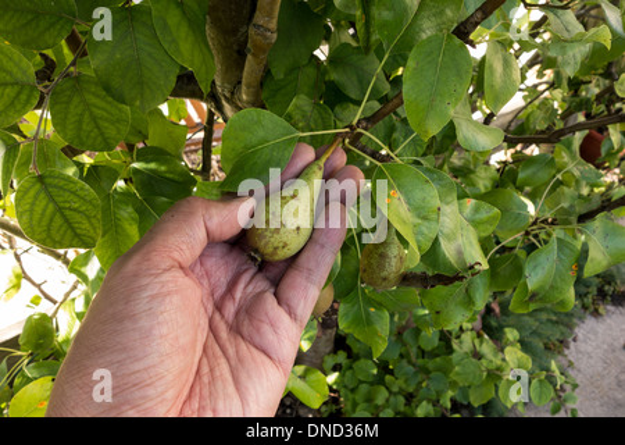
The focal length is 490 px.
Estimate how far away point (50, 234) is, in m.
0.300
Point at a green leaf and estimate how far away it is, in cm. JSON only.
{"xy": [435, 82], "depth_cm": 28.8}
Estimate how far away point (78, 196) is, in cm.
29.5
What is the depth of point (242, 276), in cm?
43.0
